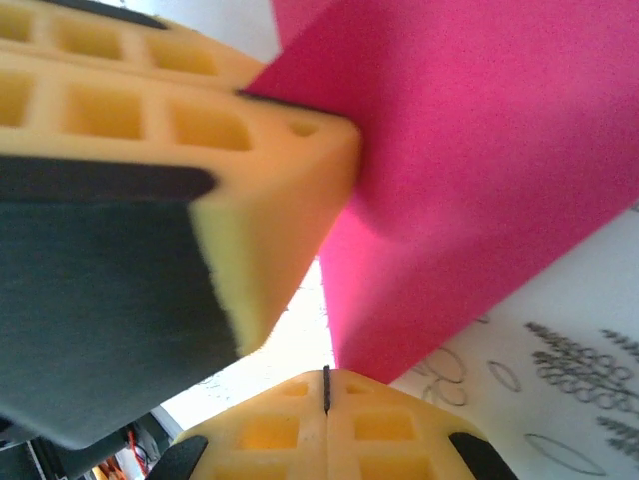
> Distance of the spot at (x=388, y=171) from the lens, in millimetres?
65 mm
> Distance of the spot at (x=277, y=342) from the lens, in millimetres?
125 mm
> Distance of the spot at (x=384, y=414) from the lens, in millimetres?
70 mm
